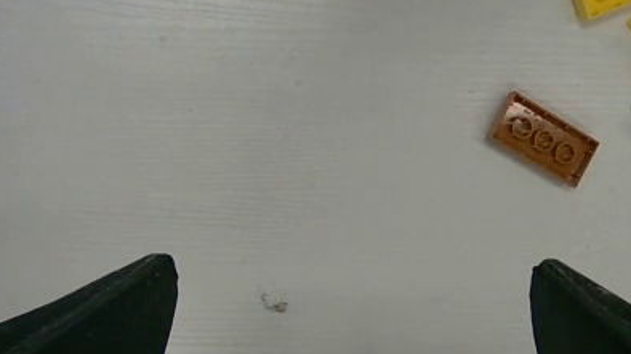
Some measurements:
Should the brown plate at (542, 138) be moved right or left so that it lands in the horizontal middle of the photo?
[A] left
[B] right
[A]
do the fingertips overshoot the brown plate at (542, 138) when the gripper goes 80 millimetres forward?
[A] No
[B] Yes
[A]
